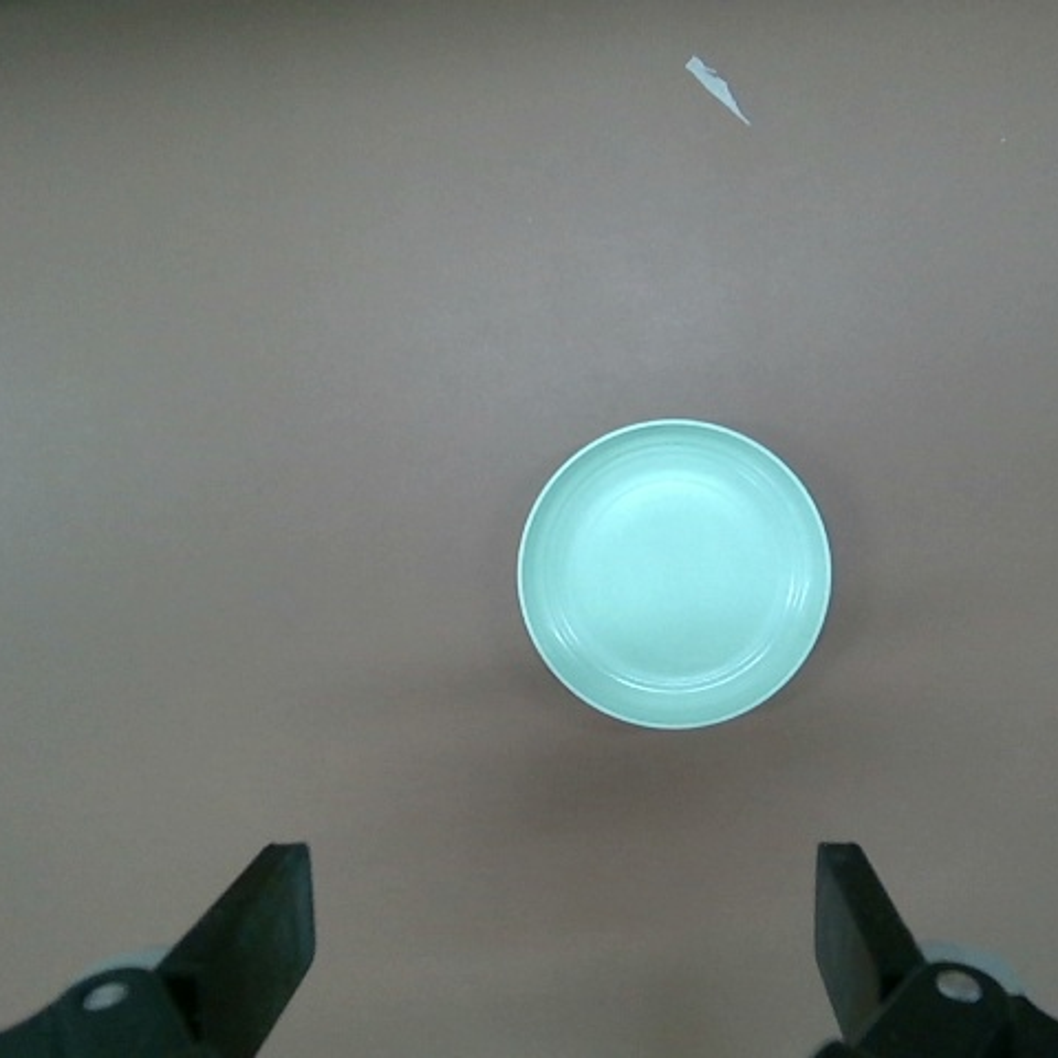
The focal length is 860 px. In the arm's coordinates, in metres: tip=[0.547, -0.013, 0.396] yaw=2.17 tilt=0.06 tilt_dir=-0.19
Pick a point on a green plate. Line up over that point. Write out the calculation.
Green plate: pixel (673, 549)
Going straight down, the gripper lands at: (629, 554)
Gap right in the picture ≈ 0.029 m
Gap up in the picture ≈ 0.003 m
Picture right, in the arm's axes = (cos(yaw), sin(yaw)) = (cos(2.17), sin(2.17)) = (-0.564, 0.826)
Picture up, in the arm's axes = (-sin(yaw), cos(yaw)) = (-0.826, -0.564)
Move = gap right × picture right + gap up × picture up = 0.029 × (-0.564, 0.826) + 0.003 × (-0.826, -0.564) = (-0.019, 0.022) m
Goal = tip + move = (0.547, -0.013) + (-0.019, 0.022) = (0.528, 0.009) m
Length of the move = √((-0.019)² + 0.022²) = 0.029 m
Lined up before the move (within 0.02 m)? 0.029 ≥ 0.02, so no
